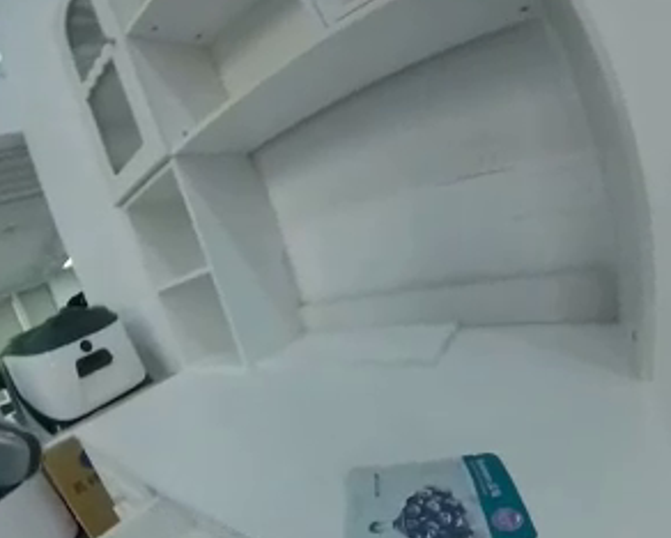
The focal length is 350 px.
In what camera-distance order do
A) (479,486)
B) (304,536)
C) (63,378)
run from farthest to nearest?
(63,378) → (479,486) → (304,536)

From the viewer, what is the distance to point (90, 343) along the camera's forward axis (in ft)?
3.741

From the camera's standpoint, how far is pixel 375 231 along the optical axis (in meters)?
0.790

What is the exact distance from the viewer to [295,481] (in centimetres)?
32.4

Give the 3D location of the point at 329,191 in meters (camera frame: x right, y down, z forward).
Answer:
(-0.010, -0.175, 0.826)

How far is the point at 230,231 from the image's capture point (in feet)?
2.570

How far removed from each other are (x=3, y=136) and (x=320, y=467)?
2.669 meters

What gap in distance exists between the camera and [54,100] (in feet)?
4.572

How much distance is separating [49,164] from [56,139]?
23.1cm

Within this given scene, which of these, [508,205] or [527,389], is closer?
[527,389]

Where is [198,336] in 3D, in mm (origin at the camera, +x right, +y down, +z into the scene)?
(-390, 185, 935)

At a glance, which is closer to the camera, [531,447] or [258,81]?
[531,447]

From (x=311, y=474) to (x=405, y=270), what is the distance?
517 millimetres

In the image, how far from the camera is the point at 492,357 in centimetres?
54.0

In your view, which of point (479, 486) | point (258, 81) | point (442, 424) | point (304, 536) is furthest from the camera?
point (258, 81)

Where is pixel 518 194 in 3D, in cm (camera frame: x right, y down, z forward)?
(32.1, -14.0, 63.1)

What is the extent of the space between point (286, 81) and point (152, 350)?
1391 mm

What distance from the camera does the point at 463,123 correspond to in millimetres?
653

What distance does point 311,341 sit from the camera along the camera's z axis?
2.743 ft

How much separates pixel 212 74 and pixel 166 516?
3.271 feet

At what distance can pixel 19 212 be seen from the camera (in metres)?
2.760

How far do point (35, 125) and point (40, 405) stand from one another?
1678mm

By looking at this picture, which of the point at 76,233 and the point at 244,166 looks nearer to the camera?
the point at 244,166
